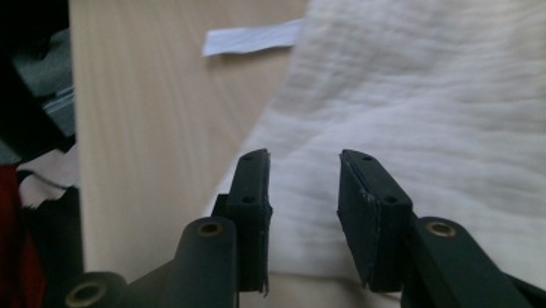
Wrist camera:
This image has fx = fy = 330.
Is the distance from the camera to the tag at <252, 38> smaller than the distance from the camera to pixel <60, 109>?
1. Yes 2. No
1
is the cloth at <446, 105> further away than 7.3 cm from cam
1. Yes 2. No
1
Check whether pixel <265, 187> lies at a greater depth than pixel <201, 142>.
1. Yes 2. No
2
